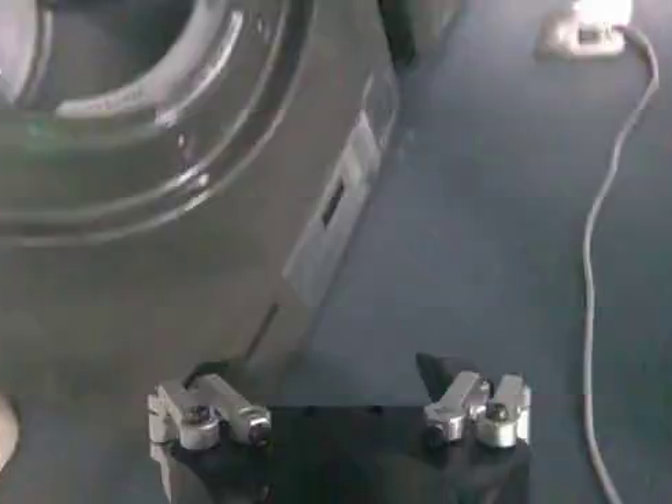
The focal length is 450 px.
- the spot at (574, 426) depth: 0.402 metres
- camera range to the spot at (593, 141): 0.541 metres
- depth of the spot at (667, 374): 0.402 metres
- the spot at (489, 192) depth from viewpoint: 0.548 metres
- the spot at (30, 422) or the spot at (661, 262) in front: the spot at (661, 262)
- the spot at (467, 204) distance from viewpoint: 0.548 metres
